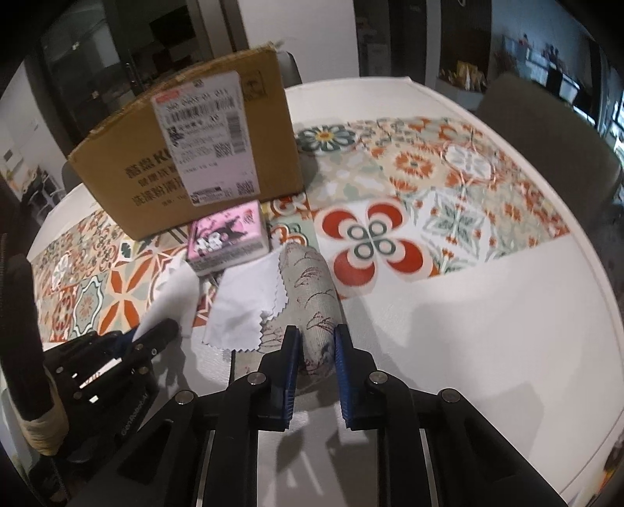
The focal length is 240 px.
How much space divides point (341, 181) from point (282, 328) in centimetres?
17.2

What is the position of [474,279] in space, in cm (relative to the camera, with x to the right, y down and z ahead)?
(13.2, 0.9, 16.7)

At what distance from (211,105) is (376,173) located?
18.2 centimetres

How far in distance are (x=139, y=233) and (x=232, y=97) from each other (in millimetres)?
195

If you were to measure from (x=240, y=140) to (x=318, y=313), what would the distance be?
0.15 m

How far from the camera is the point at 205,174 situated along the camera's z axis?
19.3cm

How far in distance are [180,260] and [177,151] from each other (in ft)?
0.35

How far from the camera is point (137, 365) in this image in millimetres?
108

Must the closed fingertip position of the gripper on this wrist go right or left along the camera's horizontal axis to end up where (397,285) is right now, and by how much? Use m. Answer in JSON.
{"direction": "right", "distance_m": 0.061}

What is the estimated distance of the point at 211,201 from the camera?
0.22m

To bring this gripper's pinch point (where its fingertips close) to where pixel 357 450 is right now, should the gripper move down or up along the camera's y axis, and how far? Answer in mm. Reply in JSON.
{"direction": "down", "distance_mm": 77}

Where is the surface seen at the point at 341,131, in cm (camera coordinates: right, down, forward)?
(3.8, -20.1, 31.0)

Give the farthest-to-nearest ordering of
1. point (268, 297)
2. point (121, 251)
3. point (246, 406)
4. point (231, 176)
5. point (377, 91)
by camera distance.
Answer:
point (377, 91) → point (121, 251) → point (231, 176) → point (268, 297) → point (246, 406)

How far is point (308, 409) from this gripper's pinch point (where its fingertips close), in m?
0.06

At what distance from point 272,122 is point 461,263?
195 mm

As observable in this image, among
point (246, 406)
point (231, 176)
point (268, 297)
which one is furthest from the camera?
point (231, 176)

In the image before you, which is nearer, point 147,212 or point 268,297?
point 268,297

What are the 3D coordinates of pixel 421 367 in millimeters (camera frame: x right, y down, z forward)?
(71, 66, 141)

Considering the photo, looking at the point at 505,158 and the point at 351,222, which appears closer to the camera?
the point at 351,222

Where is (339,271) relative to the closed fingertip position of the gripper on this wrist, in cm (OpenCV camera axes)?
(1.8, -3.5, 5.8)

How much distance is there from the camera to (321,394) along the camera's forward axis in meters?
0.14

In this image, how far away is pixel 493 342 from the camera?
0.455 ft

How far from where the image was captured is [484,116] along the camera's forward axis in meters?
0.34

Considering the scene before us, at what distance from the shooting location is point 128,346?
0.12 metres

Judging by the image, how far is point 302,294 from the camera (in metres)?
0.14

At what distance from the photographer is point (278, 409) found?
67 mm

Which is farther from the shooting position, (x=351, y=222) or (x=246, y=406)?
(x=351, y=222)
